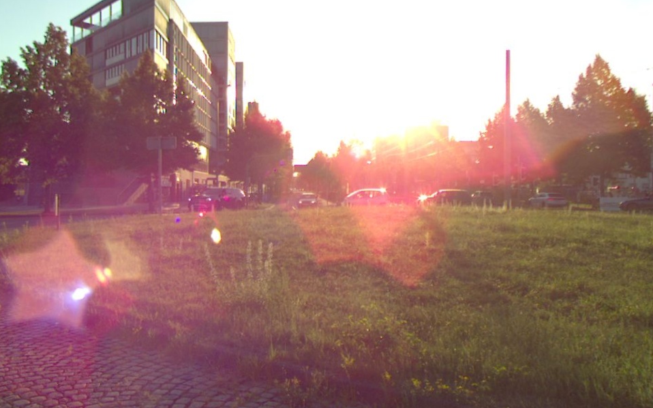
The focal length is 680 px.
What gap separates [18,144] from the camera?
1724 inches

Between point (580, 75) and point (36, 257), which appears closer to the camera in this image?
point (36, 257)

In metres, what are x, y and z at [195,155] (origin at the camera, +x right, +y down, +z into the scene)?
(-10.86, -3.87, 55.37)

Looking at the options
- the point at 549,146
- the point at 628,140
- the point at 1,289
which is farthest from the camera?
the point at 549,146

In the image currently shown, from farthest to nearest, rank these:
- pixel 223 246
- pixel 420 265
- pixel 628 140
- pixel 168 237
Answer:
pixel 628 140
pixel 168 237
pixel 223 246
pixel 420 265

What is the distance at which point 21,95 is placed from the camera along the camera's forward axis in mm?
43967

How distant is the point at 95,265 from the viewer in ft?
33.0

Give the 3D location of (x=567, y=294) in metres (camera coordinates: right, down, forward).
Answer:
(2.48, 0.91, 7.52)

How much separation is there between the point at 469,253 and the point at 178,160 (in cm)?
4324

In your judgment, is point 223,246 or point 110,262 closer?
point 110,262

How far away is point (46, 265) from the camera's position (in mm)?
9984

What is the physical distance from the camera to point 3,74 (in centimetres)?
4746

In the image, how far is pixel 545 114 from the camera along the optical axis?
82851 millimetres

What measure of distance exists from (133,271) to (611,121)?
67.1 metres

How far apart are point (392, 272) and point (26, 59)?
45.6 metres

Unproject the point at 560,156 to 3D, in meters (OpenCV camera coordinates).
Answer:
(26.53, -5.41, 81.79)

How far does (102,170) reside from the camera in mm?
47145

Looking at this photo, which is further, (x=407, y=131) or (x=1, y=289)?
(x=407, y=131)

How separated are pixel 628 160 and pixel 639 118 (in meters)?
4.13

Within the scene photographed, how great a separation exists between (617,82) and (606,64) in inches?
88.9

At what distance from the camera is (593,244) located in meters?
12.5

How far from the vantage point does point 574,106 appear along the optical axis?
74177mm

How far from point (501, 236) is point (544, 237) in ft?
2.56
